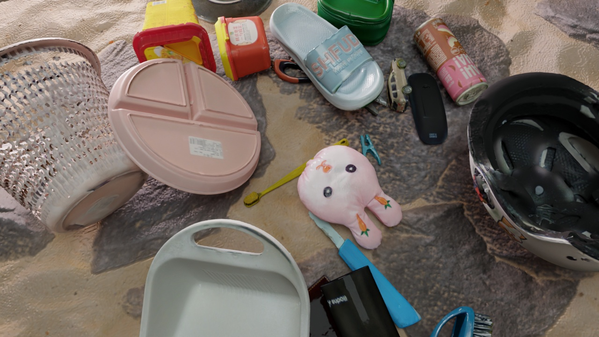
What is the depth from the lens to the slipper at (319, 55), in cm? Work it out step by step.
Opposite edges: (286, 2), (370, 102)
True span across the view: about 21.2 cm
Span in pixels = sqrt((370 - 286)^2 + (102 - 2)^2) = 131 px
Focal length: about 430 px
Distance = focal length * true span / span in pixels = 430 * 21.2 / 131 = 69.6 cm
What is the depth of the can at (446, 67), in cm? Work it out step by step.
Opposite edges: (423, 23), (476, 99)
True span across the view: about 15.4 cm
Span in pixels = sqrt((476 - 423)^2 + (99 - 23)^2) = 93 px
Distance = focal length * true span / span in pixels = 430 * 15.4 / 93 = 71.2 cm
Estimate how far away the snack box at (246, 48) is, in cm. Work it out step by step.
Opposite edges: (222, 16), (237, 80)
True span across the view: about 10.9 cm
Span in pixels = sqrt((237 - 222)^2 + (80 - 16)^2) = 66 px
Distance = focal length * true span / span in pixels = 430 * 10.9 / 66 = 71.0 cm
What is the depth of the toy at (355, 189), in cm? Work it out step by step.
Opposite edges: (306, 163), (397, 224)
True span across the view: about 16.1 cm
Span in pixels = sqrt((397 - 306)^2 + (224 - 163)^2) = 110 px
Distance = focal length * true span / span in pixels = 430 * 16.1 / 110 = 62.9 cm
